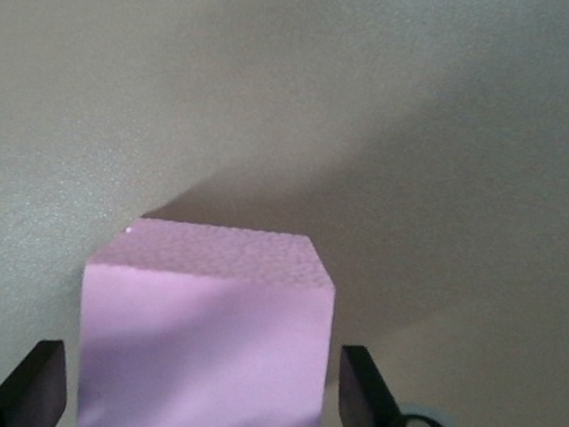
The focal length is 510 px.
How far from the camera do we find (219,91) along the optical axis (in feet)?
0.558

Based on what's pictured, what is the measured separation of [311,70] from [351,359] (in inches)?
3.63

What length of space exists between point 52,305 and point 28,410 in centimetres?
6.2

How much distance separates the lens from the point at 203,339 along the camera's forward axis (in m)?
0.123

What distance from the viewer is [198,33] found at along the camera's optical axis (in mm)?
166

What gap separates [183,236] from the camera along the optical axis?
156 mm

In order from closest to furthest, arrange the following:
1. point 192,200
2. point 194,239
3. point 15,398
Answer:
point 15,398, point 194,239, point 192,200

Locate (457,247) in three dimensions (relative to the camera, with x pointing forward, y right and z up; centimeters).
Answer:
(18.5, 6.0, -1.1)

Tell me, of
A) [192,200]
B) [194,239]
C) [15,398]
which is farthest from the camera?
[192,200]

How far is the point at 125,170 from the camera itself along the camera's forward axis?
0.173m

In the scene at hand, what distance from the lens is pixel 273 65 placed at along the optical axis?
0.557 feet

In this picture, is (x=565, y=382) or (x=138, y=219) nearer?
(x=138, y=219)

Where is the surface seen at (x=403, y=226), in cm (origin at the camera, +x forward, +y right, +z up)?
(18.2, 4.1, -0.4)

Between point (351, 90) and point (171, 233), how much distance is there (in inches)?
3.01

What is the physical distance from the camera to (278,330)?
0.406 feet

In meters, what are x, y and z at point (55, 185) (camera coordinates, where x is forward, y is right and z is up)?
(0.172, -0.080, 0.010)

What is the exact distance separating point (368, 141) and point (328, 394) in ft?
0.303

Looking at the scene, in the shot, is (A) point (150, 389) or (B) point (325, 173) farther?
(B) point (325, 173)

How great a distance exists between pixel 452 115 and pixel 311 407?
4.20 inches

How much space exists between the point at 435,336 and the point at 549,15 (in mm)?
116

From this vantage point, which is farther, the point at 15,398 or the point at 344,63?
the point at 344,63

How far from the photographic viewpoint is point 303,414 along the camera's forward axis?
0.128 m

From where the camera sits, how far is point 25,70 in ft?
0.539
